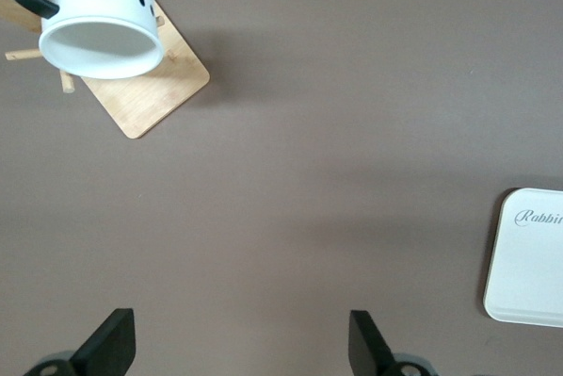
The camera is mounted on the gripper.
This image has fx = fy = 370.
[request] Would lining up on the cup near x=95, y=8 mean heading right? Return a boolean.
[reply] False
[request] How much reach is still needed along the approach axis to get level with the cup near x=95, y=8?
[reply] About 10.8 cm
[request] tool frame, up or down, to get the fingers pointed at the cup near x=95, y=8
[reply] Up
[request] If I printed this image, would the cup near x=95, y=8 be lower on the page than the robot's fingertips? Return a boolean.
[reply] False
